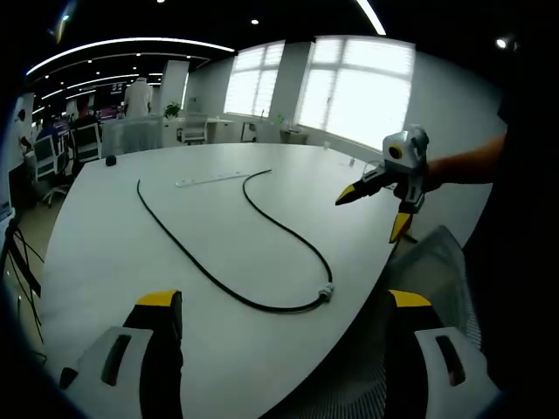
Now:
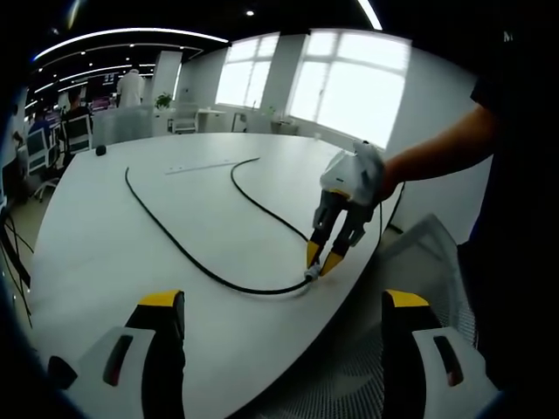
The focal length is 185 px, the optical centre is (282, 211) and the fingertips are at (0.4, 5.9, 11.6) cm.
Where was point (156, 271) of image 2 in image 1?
[169, 285]
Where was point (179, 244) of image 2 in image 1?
[193, 257]
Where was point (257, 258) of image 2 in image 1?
[271, 275]
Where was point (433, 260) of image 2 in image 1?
[445, 271]
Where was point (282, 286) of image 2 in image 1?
[296, 304]
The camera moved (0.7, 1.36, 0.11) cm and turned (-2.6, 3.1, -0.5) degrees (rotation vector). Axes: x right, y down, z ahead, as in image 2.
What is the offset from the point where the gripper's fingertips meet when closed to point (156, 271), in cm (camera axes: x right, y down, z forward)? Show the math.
In image 1: (169, 285)
Lens distortion: too large to triangulate
Depth by eye ≈ 22.4 cm
Right of the camera ≈ -19.4 cm
Down from the camera ≈ 9.2 cm
Offset = (right, down, depth) − fingertips = (-19.4, 9.2, 22.4) − (0.4, 5.9, 11.6) = (-19.8, 3.3, 10.8) cm
Would closing now pinch that exact spot? no
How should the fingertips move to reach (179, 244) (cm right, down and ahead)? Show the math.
In image 1: (193, 257)
Lens distortion: too large to triangulate
Depth by eye ≈ 28.1 cm
Right of the camera ≈ -18.0 cm
Down from the camera ≈ 5.7 cm
Offset = (right, down, depth) − fingertips = (-18.0, 5.7, 28.1) − (0.4, 5.9, 11.6) = (-18.4, -0.2, 16.5) cm
Would closing now pinch that exact spot? no
